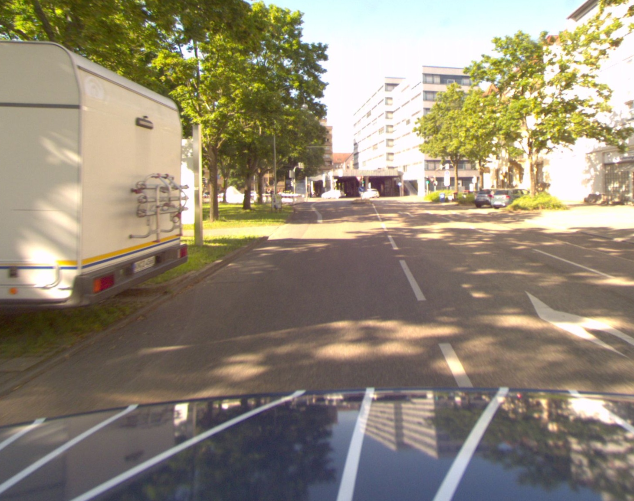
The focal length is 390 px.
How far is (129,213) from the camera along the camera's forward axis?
195 inches

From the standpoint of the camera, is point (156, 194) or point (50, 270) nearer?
point (50, 270)

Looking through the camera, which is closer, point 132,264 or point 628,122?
point 132,264

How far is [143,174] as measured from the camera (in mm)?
5130

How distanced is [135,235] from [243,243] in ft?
23.9

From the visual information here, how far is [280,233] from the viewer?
16073 mm

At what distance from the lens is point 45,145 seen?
390 centimetres

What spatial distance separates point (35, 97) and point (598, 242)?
1351 centimetres

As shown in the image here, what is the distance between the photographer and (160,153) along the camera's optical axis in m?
5.53

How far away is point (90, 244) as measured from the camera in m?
4.32

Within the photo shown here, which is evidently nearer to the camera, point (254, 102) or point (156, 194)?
point (156, 194)

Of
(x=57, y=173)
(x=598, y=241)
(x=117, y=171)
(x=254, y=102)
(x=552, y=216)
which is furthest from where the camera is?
(x=552, y=216)

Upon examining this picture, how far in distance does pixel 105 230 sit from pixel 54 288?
0.73m

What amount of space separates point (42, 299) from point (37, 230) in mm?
633

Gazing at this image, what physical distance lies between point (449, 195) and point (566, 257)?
33217mm

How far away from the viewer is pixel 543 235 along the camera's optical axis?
13017 millimetres

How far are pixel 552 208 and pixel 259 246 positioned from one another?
18983 mm

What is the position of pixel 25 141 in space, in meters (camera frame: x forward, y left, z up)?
(3.89, 2.59, 1.02)

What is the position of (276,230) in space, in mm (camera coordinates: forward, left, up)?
(17067, 1539, 928)

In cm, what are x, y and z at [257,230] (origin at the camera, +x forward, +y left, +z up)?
(1724, 233, 95)

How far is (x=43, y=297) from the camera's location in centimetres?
411

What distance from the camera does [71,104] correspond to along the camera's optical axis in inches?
152

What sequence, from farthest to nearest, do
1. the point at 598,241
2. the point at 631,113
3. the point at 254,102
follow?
the point at 631,113
the point at 254,102
the point at 598,241
